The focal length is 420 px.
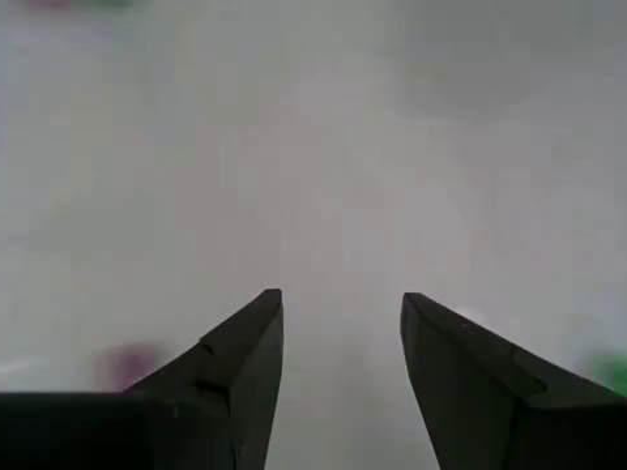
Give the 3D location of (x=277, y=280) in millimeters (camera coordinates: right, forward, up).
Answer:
(-14, 166, -18)

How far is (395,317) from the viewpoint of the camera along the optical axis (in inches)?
6.13

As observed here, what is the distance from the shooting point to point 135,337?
16.3 cm

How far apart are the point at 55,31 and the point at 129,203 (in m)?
0.134

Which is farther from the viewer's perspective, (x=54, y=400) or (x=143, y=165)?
(x=143, y=165)

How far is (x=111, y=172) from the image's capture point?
19.3 centimetres

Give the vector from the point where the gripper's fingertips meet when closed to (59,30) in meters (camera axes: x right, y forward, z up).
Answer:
(-0.154, 0.130, 0.137)

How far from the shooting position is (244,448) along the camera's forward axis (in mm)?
67

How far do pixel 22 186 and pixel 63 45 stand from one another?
0.093m

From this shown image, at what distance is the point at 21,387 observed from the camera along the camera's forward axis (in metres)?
0.160

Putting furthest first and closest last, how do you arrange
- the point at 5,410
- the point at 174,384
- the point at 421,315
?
the point at 421,315, the point at 174,384, the point at 5,410

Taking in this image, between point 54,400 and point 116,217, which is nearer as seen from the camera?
point 54,400

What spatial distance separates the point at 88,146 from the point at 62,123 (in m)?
0.024

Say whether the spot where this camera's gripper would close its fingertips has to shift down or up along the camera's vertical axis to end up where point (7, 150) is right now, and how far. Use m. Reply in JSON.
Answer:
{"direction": "up", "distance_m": 0.061}

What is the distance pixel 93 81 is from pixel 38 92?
30 millimetres

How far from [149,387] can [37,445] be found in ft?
0.077

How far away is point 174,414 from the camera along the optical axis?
0.130 ft

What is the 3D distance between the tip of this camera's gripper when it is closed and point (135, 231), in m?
0.112

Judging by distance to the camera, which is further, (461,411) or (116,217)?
(116,217)

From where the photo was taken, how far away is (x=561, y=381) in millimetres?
63

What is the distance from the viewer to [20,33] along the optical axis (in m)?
0.241

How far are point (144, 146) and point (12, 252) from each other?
7.3cm

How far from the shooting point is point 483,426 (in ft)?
0.220

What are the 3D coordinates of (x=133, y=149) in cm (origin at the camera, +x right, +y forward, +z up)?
(-8.5, 19.8, 4.0)

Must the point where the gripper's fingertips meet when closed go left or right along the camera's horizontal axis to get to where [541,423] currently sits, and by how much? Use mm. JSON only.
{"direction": "right", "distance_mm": 21}

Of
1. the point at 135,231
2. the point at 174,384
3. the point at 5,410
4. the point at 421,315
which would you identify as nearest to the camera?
the point at 5,410

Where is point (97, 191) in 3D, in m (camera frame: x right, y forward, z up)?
(-0.098, 0.189, 0.020)
